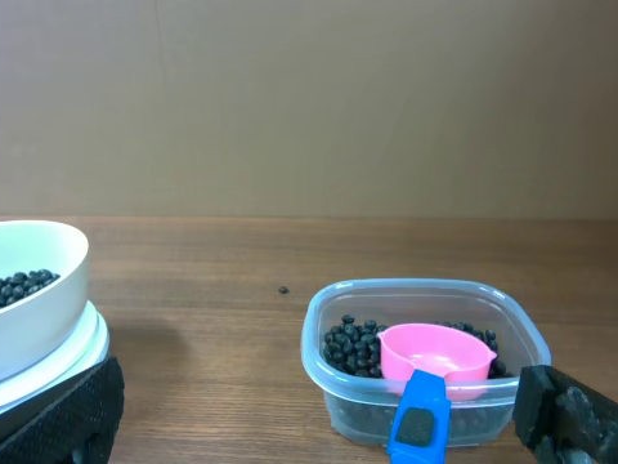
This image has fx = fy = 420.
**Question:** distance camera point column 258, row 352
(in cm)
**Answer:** 37.2

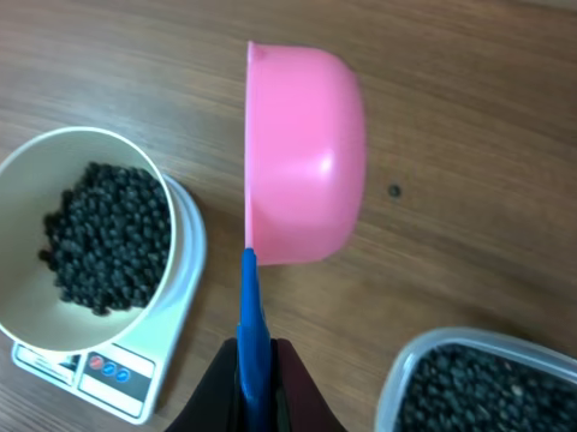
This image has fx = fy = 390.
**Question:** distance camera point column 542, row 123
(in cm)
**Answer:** 34.9

